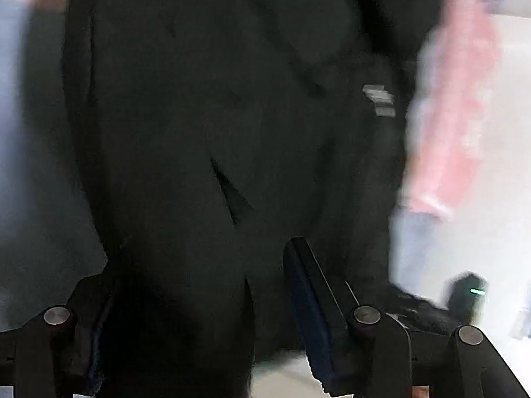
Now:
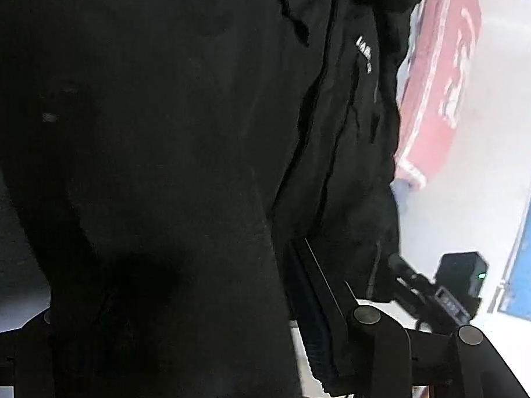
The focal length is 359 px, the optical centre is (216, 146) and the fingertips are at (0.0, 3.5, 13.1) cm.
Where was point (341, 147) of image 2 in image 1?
[361, 192]
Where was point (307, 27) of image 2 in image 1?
[321, 84]
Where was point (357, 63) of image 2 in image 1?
[376, 111]
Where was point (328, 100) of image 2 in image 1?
[345, 150]
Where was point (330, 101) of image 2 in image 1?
[346, 150]
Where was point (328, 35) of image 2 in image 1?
[342, 88]
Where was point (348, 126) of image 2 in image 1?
[366, 171]
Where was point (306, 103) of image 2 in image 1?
[322, 155]
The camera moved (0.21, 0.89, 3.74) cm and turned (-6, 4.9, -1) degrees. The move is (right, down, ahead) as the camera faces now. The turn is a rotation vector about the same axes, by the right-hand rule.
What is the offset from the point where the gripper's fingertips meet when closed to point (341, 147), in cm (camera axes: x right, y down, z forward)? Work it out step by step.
Same point in image 1: (361, 192)
Lens distortion: too large to triangulate
Estimated depth ≈ 31.8 cm
Right of the camera ≈ 11.6 cm
Down from the camera ≈ 0.1 cm
Offset = (right, down, depth) − fingertips = (11.6, 0.1, 31.8) − (0.0, 3.5, 13.1) = (11.6, -3.4, 18.7) cm
Between the fingers? no
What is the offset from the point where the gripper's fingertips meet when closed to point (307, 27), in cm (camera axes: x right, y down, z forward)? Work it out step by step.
Same point in image 1: (321, 84)
Lens distortion: too large to triangulate
Estimated depth ≈ 21.1 cm
Right of the camera ≈ 5.7 cm
Down from the camera ≈ -7.5 cm
Offset = (right, down, depth) − fingertips = (5.7, -7.5, 21.1) − (0.0, 3.5, 13.1) = (5.7, -11.0, 8.0) cm
Between the fingers? no
